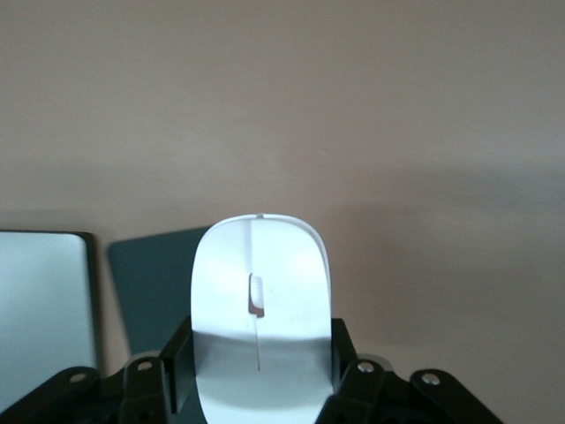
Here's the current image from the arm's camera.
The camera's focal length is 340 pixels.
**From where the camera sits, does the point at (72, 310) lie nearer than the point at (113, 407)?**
no

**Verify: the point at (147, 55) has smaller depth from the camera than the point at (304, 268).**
no

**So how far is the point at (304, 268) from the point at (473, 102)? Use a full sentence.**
The segment joining the point at (304, 268) and the point at (473, 102) has a length of 8.3 in.

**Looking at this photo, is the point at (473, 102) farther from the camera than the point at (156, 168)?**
no

